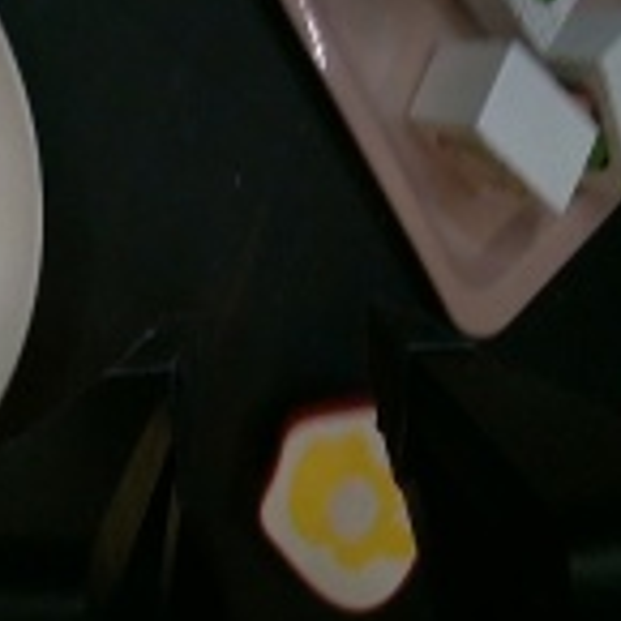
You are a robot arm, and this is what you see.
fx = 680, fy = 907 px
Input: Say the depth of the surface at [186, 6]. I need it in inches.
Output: 7.2 in
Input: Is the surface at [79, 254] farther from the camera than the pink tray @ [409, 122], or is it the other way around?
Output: the pink tray @ [409, 122]
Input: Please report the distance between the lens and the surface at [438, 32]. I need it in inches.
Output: 8.5 in
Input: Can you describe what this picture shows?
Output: On a dark surface, a small white piece with a yellow flower-like shape and a red edge sits between the dark gripper jaws, with a pinkish tray holding white-sided blocks at the upper right and the edge of a pale round object at the left.
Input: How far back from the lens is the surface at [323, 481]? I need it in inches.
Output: 8.2 in
